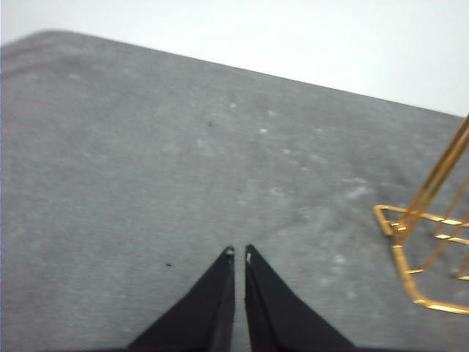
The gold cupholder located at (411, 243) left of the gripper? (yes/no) no
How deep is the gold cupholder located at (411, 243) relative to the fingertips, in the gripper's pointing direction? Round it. approximately 0.19 metres
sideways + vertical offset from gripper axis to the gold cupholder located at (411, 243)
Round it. right 0.18 metres, down 0.11 metres
